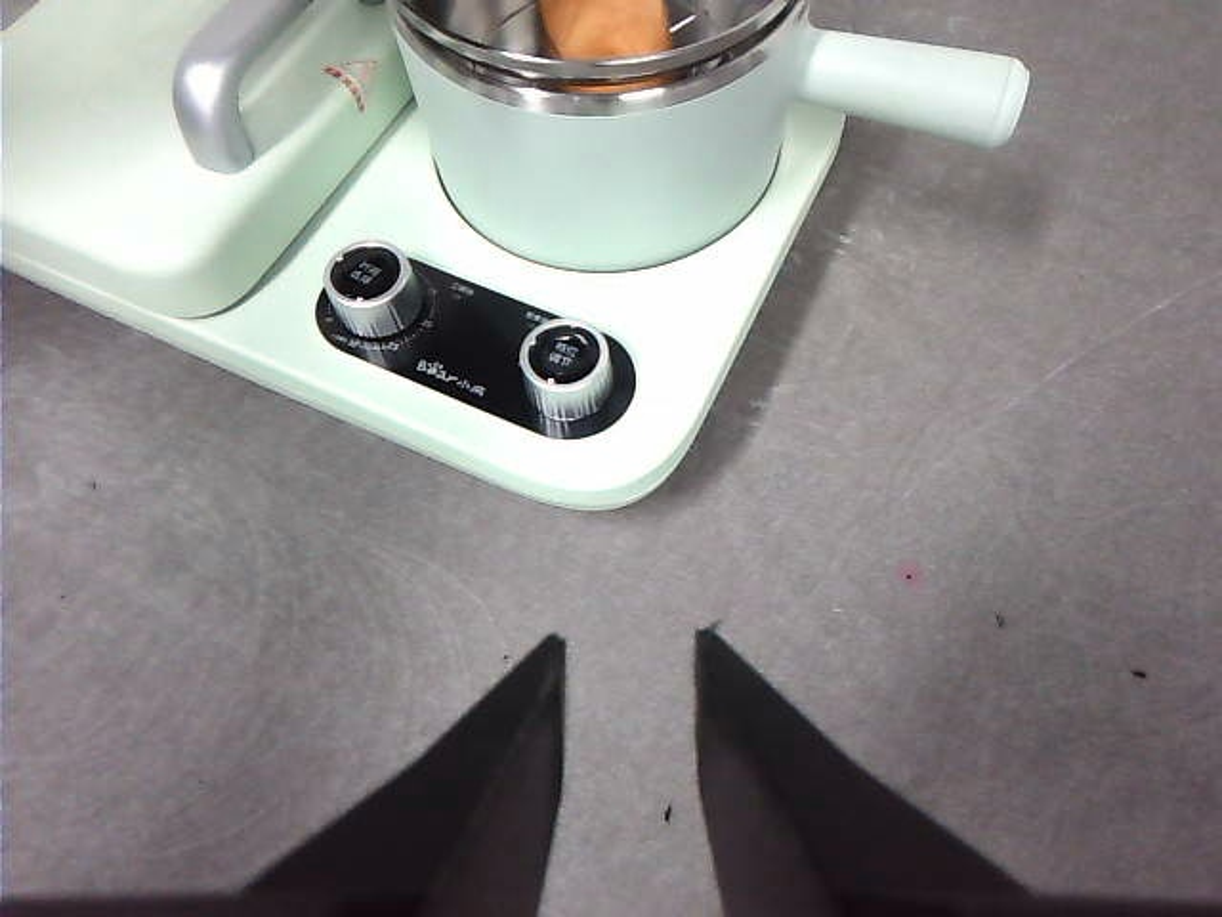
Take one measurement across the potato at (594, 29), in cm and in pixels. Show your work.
Physical size ≈ 4.5 cm
Edges: (547, 29), (667, 29)
Size in pixels = 667 - 547 = 120 px
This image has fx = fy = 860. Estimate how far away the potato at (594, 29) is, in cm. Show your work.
Depth = focal length × physical size / size in pixels = 860 × 4.5 / 120 = 32.2 cm
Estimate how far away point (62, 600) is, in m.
0.350
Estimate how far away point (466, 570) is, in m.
0.353
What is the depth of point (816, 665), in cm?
33.2
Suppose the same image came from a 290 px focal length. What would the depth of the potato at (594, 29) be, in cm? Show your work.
Depth = focal length × physical size / size in pixels = 290 × 4.5 / 120 = 10.9 cm
